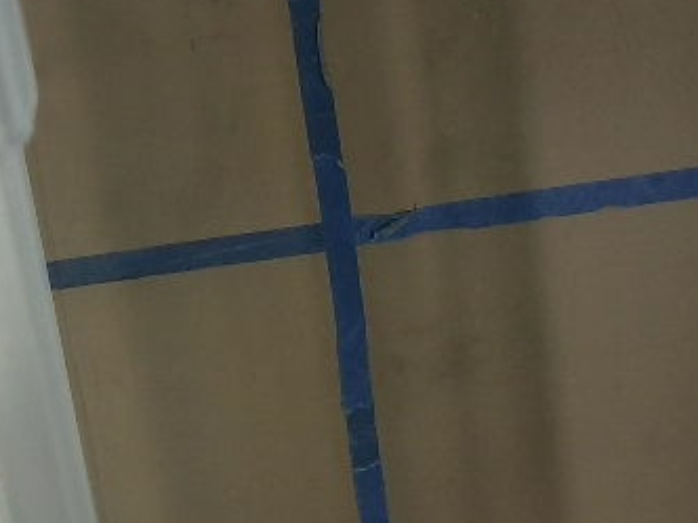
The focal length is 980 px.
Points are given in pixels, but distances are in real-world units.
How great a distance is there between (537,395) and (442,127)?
9.9 centimetres

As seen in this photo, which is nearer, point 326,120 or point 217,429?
point 326,120

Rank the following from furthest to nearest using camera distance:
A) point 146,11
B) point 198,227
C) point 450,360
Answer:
point 450,360
point 198,227
point 146,11

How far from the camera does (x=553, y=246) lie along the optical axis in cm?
33.0

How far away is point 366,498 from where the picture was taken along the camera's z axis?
1.146ft

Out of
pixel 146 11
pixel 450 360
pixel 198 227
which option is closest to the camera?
pixel 146 11

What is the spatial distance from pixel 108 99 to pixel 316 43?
0.07 metres

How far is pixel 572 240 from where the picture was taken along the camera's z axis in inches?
13.01

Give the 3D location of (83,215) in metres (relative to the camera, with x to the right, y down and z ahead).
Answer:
(-0.087, -0.015, 0.313)

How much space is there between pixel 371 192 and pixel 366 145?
1.5 centimetres

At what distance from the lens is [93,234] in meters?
0.32

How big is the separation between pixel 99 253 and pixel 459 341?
124mm

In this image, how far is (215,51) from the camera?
0.994 feet

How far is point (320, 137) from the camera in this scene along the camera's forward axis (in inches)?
12.33

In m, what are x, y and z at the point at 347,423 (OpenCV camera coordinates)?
(-0.001, 0.056, 0.341)

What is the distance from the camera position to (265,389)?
1.099ft

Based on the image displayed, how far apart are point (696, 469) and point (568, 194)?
110mm

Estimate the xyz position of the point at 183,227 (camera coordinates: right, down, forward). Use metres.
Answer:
(-0.054, -0.011, 0.317)

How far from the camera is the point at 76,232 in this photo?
0.31 metres

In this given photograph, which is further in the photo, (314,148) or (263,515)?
(263,515)

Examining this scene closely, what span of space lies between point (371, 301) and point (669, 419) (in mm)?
111

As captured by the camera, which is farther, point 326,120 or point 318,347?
point 318,347

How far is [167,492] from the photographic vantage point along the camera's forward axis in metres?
0.34
